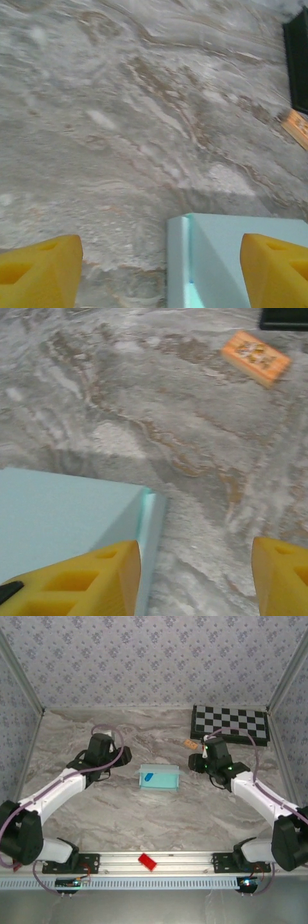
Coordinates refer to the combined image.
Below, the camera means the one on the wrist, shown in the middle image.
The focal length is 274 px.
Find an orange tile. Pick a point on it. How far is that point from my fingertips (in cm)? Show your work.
Where the fingertips would meet: at (196, 552), depth ~ 9.3 cm
Orange tile: at (256, 357), depth ~ 24.5 cm
Forward = object depth - fingertip depth = 24.5 - 9.3 = 15.2 cm
Right of the fingertips ~ 5.6 cm
Down from the fingertips ~ -11.7 cm
Straight-line distance = sqrt(forward**2 + right**2 + down**2) = sqrt(15.2**2 + 5.6**2 + (-11.7)**2) = 20.0 cm
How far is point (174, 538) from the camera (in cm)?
23.1
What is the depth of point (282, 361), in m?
0.237
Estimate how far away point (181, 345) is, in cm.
28.9
